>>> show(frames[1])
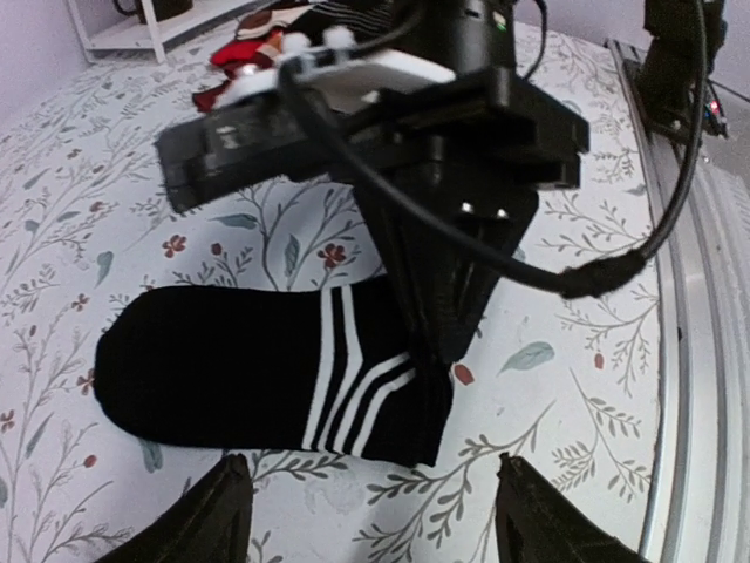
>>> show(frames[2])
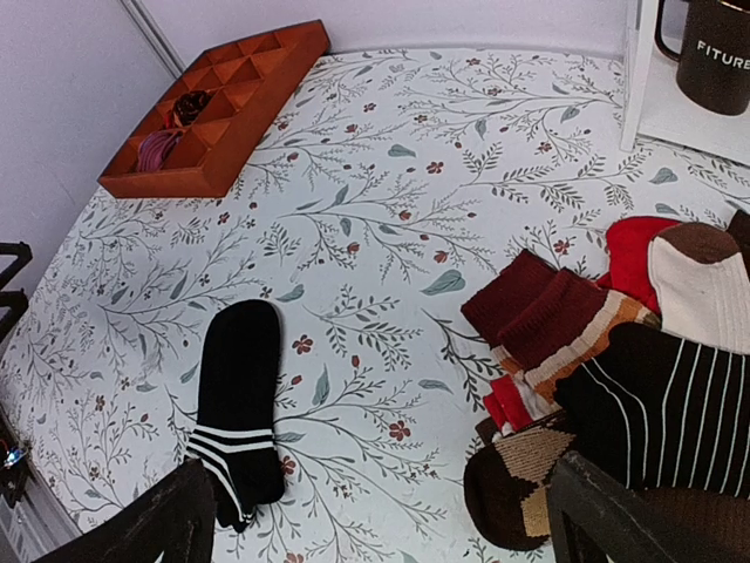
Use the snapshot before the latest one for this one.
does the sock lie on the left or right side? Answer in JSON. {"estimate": "left"}
